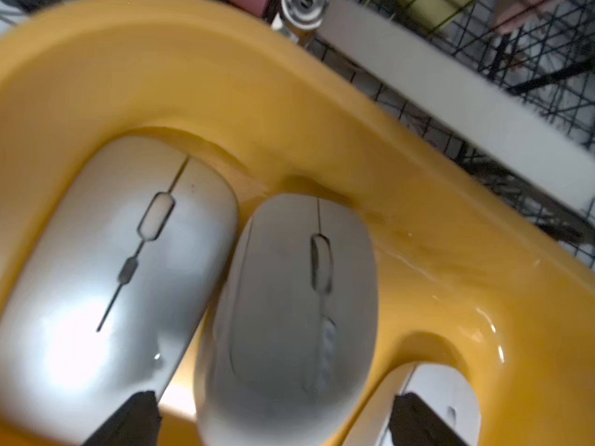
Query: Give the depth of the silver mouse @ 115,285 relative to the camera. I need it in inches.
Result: 3.7 inches from the camera.
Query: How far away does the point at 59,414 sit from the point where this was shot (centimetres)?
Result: Approximately 9.8 centimetres.
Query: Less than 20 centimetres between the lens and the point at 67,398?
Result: Yes.
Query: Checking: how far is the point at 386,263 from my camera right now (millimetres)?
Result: The camera is 154 millimetres from the point at 386,263.
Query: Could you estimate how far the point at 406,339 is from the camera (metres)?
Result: Estimated at 0.164 metres.
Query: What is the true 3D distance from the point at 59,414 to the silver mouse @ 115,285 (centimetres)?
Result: Just about 4.6 centimetres.
